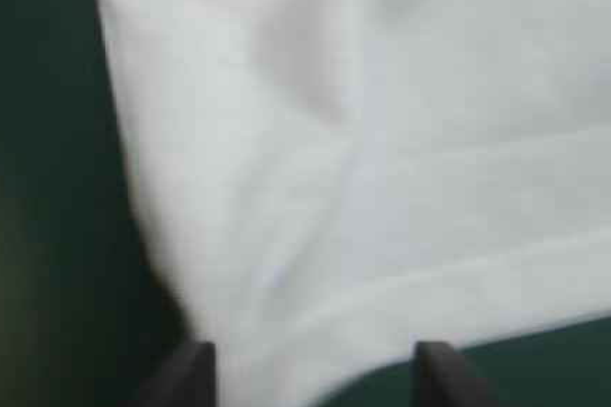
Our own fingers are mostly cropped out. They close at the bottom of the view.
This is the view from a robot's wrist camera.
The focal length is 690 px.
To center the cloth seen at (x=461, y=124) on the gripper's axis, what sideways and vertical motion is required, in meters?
Shift 0.036 m to the right and 0.030 m up.
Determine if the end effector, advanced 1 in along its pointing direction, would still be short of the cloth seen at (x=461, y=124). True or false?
true
